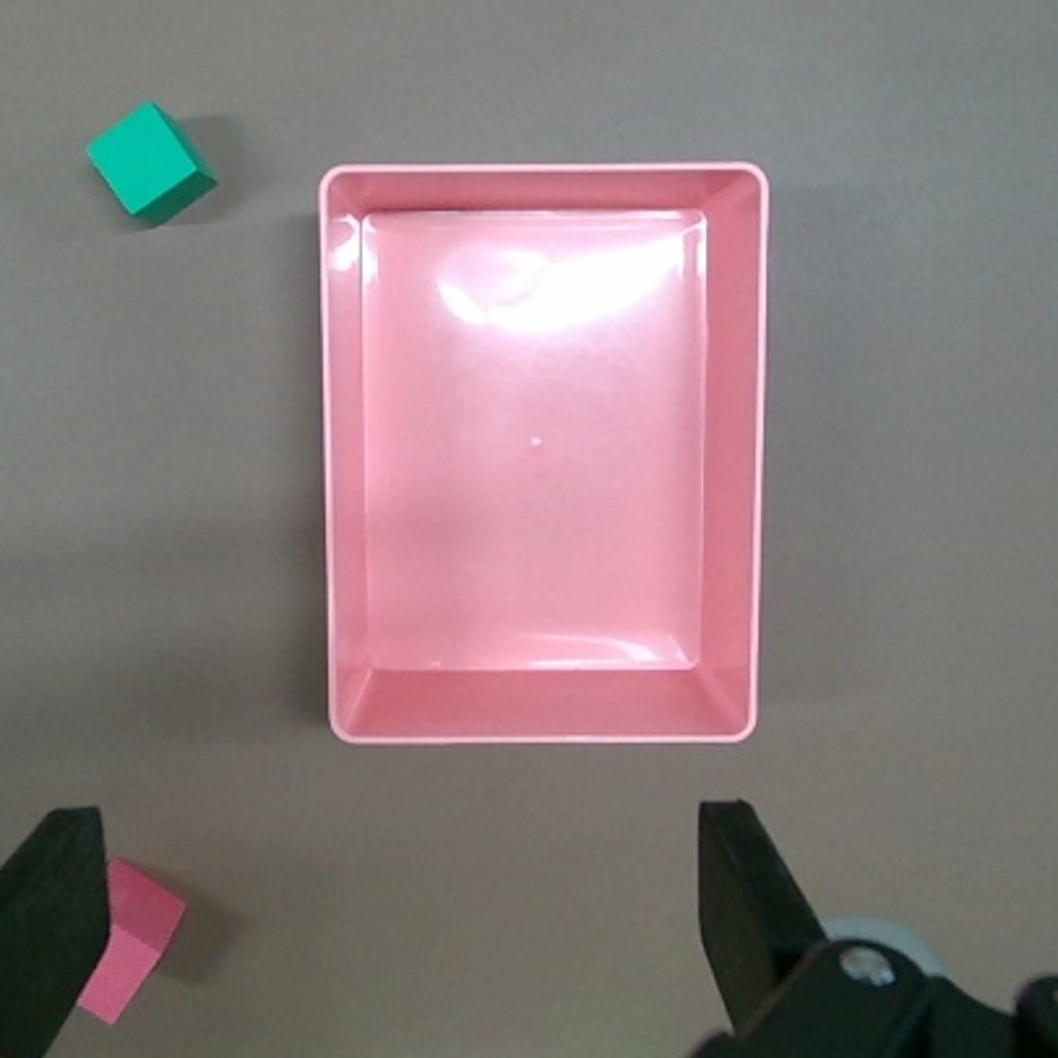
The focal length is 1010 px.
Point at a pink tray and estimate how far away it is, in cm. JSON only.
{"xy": [548, 329], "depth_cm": 64.0}
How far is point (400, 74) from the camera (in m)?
0.626
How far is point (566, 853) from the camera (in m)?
0.679
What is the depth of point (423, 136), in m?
0.629
